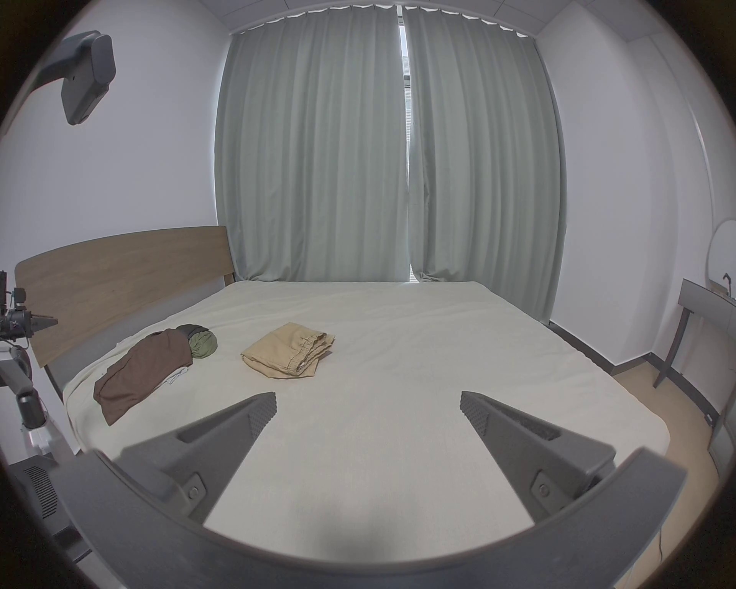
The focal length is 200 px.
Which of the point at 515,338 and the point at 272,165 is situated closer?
the point at 515,338

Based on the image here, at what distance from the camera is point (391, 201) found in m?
1.294

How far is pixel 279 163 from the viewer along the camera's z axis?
1232 mm

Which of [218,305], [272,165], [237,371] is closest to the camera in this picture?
[237,371]

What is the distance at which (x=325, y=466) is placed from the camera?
0.900 ft

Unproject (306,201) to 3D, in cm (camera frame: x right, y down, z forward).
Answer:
(-45.0, -68.5, 133.8)

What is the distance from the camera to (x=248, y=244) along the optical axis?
141.5 cm

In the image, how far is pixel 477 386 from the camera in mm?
437

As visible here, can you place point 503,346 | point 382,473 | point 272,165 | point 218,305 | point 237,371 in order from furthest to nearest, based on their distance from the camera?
point 272,165
point 218,305
point 503,346
point 237,371
point 382,473

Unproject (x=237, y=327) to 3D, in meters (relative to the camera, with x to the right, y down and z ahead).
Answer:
(-0.559, 0.139, 0.752)

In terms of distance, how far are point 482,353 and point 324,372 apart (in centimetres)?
49.5

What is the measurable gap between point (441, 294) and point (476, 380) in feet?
2.505

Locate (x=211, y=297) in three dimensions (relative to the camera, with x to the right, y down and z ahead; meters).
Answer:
(-1.030, 0.017, 1.107)

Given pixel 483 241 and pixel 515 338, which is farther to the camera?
pixel 483 241

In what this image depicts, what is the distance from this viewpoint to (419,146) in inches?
44.57

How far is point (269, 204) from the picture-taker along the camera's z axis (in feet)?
4.329

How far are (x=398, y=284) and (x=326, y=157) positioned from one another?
1039 mm

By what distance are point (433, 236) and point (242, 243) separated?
1.497 m

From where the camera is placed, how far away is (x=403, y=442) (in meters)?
0.320

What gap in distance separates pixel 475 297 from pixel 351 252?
2.952 feet

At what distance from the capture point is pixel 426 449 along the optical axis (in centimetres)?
30.1

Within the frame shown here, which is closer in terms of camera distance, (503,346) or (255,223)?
(503,346)

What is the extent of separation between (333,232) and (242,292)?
0.766 metres
